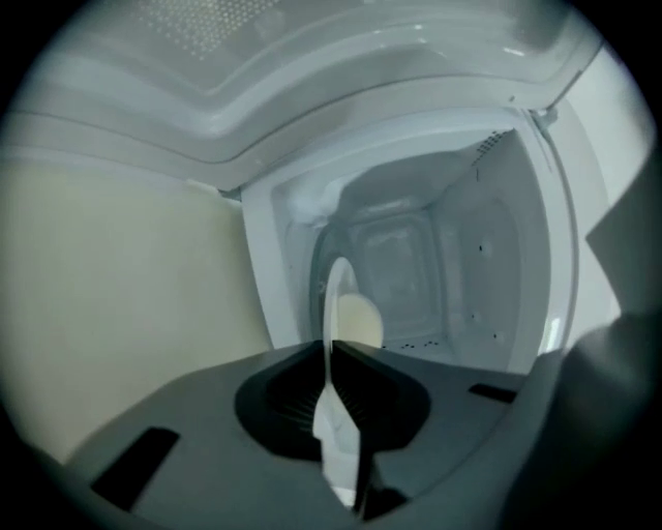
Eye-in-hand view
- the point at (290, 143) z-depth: 3 inches.
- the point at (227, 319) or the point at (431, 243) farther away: The point at (431, 243).
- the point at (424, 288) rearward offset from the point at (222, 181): 8 inches.
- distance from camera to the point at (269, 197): 4 inches.
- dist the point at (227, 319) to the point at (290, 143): 5 inches.
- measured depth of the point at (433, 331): 11 inches.
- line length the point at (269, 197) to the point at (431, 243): 12 inches.
